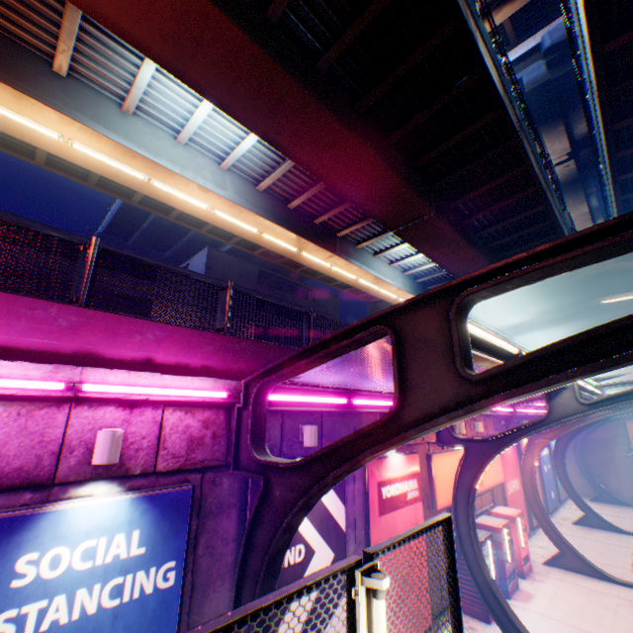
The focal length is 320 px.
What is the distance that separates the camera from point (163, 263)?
26547 mm

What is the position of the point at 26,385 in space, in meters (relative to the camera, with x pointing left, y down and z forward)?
(3.43, 0.81, 3.74)

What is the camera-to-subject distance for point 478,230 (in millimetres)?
17266

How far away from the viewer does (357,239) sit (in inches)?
732

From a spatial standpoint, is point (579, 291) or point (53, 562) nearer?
point (53, 562)

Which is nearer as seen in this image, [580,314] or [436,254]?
[436,254]

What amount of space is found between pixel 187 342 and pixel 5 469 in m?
2.66

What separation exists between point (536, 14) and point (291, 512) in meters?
31.6

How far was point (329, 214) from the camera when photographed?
15.6m

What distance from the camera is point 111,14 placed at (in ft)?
22.3

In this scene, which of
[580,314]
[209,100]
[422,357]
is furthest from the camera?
[580,314]

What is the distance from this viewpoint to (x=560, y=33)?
2211 cm

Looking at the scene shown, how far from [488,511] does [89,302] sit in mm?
15657

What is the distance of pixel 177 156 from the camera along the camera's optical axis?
37.6 feet

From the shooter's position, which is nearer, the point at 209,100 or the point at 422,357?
the point at 422,357

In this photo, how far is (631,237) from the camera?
221 cm

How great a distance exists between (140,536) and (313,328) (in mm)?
5413

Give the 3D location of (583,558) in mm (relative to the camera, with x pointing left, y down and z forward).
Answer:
(-10073, 9139, 11961)

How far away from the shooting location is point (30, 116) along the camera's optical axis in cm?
917

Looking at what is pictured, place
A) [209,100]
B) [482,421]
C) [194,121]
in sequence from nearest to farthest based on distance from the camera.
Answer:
[209,100] → [194,121] → [482,421]

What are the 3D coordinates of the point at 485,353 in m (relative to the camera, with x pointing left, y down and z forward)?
(-2.38, 0.52, 4.47)

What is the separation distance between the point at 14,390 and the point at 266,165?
11719mm

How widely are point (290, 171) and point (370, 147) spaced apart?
411cm
